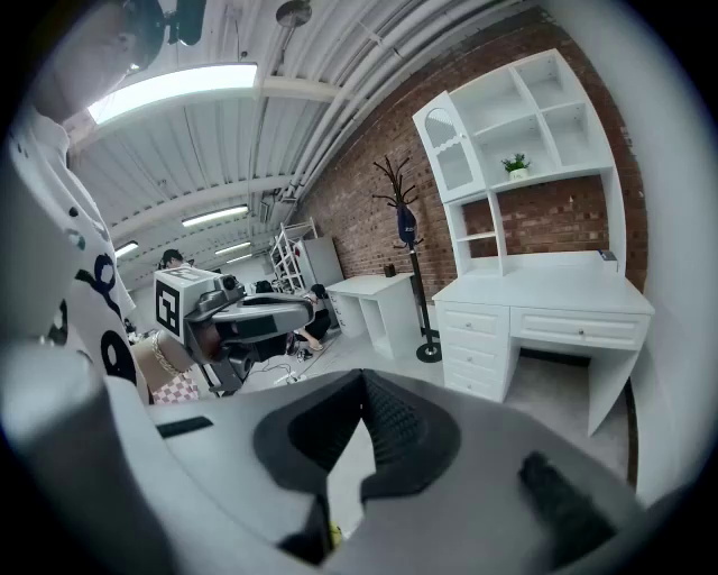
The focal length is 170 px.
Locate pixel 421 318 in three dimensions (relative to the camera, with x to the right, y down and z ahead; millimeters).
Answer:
(671, 366, 1848)

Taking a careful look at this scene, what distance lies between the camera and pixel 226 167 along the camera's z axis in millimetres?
1804

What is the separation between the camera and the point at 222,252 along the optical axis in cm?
410.1

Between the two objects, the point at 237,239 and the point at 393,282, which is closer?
the point at 393,282

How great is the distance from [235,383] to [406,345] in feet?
5.588

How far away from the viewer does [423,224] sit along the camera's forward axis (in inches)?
58.14

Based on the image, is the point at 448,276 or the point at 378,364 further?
the point at 378,364

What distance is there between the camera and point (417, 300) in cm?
186.1

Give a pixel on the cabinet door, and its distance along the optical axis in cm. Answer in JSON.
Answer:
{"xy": [454, 156], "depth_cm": 78.8}

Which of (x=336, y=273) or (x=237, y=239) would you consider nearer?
(x=336, y=273)

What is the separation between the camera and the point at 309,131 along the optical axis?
1810 millimetres

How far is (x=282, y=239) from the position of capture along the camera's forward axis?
10.951ft

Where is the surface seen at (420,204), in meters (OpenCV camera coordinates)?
(0.533, -0.751, 1.427)

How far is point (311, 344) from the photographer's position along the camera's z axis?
2.168 metres

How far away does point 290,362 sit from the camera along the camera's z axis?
2.102 meters

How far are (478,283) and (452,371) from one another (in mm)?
570

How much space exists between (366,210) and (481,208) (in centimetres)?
134.1

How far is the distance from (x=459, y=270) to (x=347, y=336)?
5.901 ft
